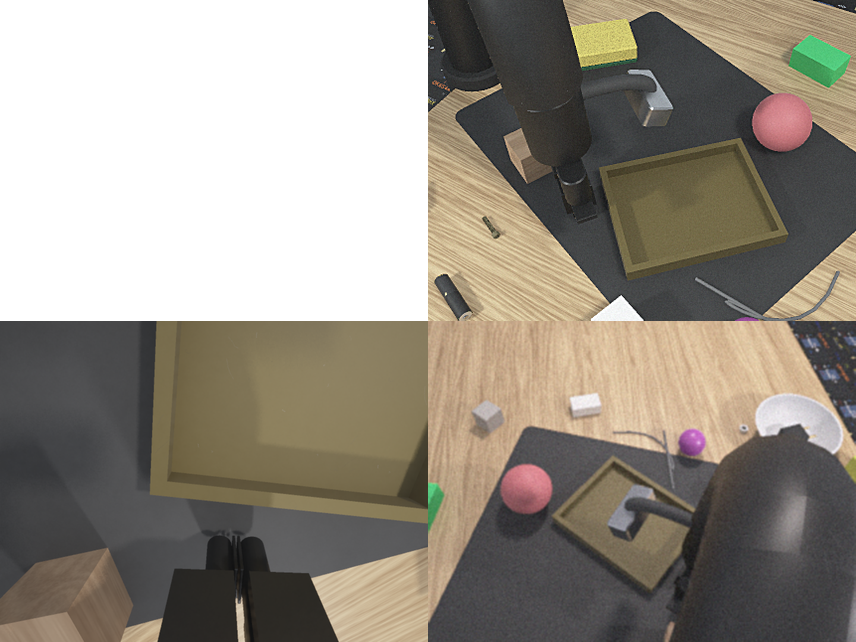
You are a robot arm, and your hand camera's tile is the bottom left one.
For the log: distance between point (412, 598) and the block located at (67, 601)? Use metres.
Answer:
about 0.190m
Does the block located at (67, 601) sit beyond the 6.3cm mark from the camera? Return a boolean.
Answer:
true
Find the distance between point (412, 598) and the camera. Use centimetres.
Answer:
about 15.4cm
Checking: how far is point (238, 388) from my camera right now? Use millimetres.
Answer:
about 106mm
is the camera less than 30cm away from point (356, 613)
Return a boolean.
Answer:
true
